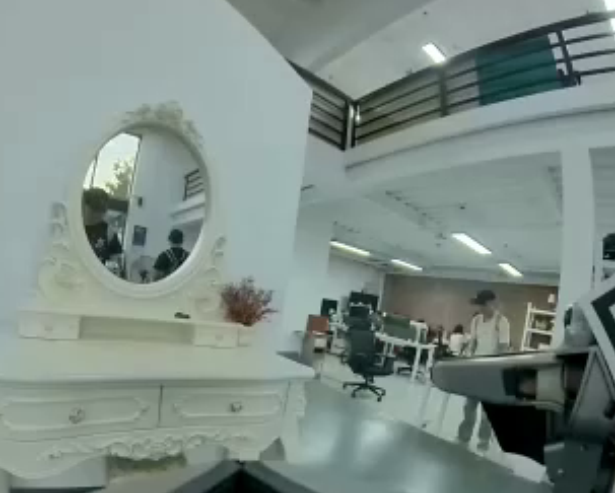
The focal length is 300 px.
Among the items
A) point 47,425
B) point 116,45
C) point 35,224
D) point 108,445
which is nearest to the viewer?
point 47,425

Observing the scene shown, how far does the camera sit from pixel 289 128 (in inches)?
56.35

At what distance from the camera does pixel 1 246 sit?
0.678 meters

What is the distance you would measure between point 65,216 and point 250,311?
28.85 inches

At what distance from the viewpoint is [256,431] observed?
0.744 m

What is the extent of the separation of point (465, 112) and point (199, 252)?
250.5 centimetres

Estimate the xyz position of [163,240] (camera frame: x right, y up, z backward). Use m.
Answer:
(-0.511, 0.035, -1.027)

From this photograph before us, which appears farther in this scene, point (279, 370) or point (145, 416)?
point (279, 370)

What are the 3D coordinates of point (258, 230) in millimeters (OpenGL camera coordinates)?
(-199, 71, -1281)

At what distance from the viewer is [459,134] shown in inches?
101.44

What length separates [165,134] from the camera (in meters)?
1.028

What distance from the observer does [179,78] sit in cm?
107.2

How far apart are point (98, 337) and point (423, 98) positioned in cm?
357.1

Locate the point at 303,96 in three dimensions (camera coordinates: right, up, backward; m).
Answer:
(0.000, 0.747, -1.515)

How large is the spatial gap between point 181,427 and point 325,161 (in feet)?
10.627

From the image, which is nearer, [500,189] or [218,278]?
[218,278]

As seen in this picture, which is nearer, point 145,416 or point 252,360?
point 145,416

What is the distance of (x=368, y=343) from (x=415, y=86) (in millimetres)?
3248

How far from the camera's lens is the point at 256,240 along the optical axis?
4.170 feet

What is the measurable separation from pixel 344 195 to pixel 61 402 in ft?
11.780

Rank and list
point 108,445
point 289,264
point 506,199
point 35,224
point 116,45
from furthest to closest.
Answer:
point 506,199 > point 289,264 > point 116,45 > point 35,224 > point 108,445

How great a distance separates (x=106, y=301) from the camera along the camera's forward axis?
32.86 inches

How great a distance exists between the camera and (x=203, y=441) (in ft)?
2.119
